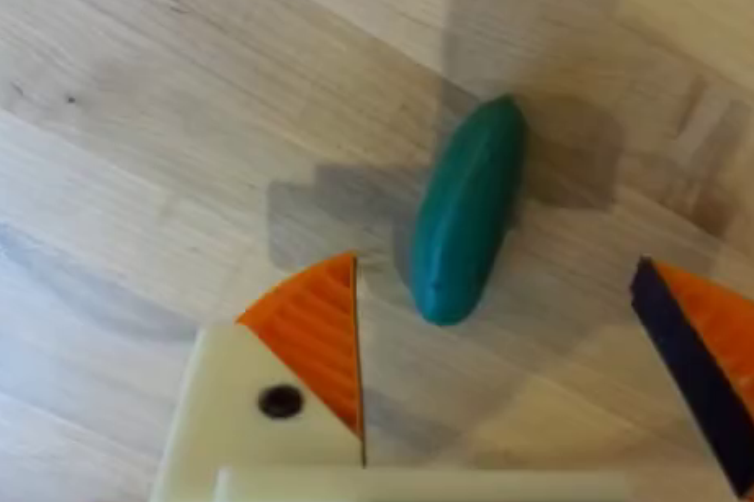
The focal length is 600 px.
the dark green vegetable long side: 90 mm
the dark green vegetable width (real): 31 mm
depth to the dark green vegetable: 207 mm
